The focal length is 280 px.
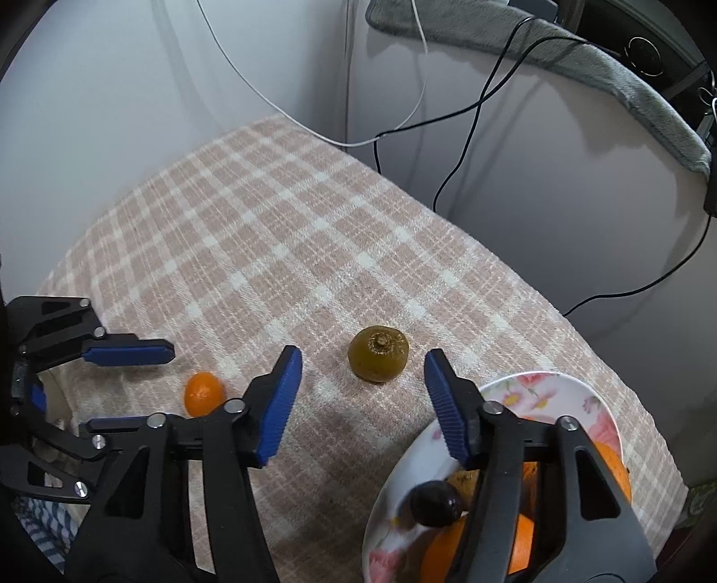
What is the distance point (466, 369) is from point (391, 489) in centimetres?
9.0

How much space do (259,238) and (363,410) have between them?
5.63 inches

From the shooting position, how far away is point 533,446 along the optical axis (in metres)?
0.061

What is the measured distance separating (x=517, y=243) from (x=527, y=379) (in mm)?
265

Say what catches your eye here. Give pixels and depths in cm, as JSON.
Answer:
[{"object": "green fruit", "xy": [379, 353], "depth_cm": 13.6}]

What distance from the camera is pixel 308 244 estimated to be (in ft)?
0.651

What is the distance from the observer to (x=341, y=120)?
0.428m

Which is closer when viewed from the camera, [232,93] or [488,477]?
[488,477]

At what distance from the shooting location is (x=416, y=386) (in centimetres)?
15.3

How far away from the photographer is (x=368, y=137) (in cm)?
41.9

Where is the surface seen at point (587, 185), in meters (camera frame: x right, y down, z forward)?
(0.245, -0.105, 0.209)

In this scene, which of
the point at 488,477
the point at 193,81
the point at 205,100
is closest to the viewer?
the point at 488,477

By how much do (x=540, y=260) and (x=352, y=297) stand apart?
287 mm

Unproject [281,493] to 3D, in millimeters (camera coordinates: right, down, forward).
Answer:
(-44, 117, 115)

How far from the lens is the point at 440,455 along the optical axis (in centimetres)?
11.3

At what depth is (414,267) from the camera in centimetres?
19.5

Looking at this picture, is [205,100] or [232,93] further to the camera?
[232,93]

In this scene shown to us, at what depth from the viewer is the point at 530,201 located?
11.12 inches
